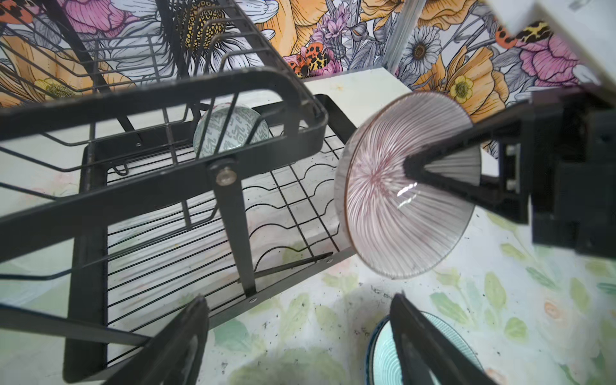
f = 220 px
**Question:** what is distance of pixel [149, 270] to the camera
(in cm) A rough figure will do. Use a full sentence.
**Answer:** From the lens, pixel [149, 270] is about 29 cm away.

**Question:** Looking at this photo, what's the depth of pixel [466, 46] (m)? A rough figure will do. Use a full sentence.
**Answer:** Along the camera's viewing axis, pixel [466, 46] is 0.53 m out.

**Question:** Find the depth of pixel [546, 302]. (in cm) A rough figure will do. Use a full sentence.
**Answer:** Along the camera's viewing axis, pixel [546, 302] is 32 cm out.

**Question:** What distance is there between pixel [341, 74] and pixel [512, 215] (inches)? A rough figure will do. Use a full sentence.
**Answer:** The real-world distance between pixel [341, 74] and pixel [512, 215] is approximately 26 in.

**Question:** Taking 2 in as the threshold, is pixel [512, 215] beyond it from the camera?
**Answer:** Yes

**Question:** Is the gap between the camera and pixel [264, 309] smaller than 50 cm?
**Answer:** Yes

